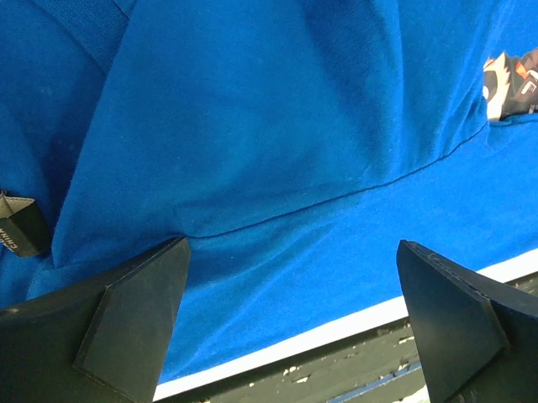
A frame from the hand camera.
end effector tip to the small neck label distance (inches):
3.7
